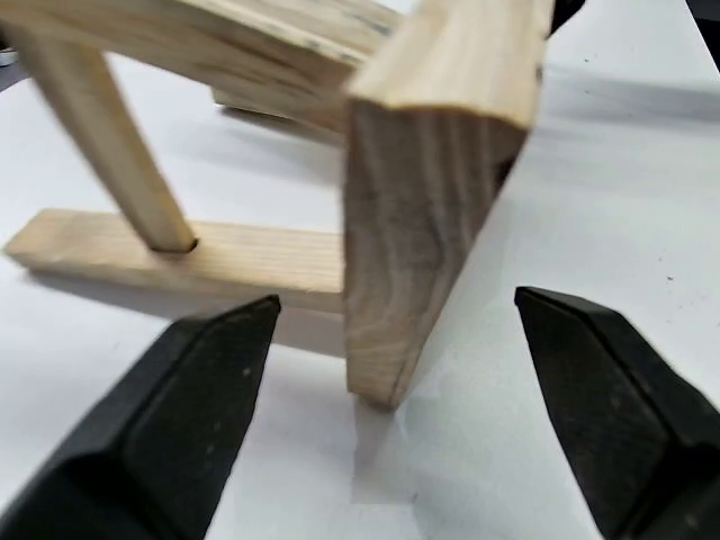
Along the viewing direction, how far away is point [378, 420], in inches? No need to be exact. 5 inches
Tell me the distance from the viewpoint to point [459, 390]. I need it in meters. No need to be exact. 0.14 meters
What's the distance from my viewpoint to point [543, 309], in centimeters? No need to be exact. 8 centimeters
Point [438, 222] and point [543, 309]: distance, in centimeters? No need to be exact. 4 centimeters
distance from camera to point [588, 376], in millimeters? 66 millimeters
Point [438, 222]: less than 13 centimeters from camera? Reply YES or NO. YES
